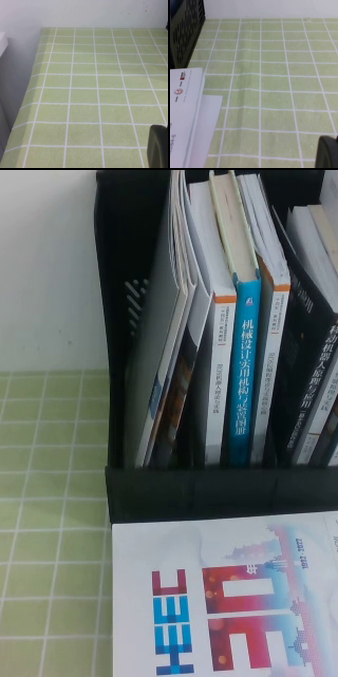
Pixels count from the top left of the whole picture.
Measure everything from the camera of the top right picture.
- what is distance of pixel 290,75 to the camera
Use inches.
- About 15.6 inches
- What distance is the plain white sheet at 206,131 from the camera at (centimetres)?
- About 29.5 centimetres
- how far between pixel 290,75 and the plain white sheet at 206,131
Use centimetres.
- About 17.6 centimetres
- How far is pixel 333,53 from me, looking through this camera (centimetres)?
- About 45.3 centimetres
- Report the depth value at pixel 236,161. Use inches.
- About 10.5 inches
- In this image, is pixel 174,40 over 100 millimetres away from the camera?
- Yes
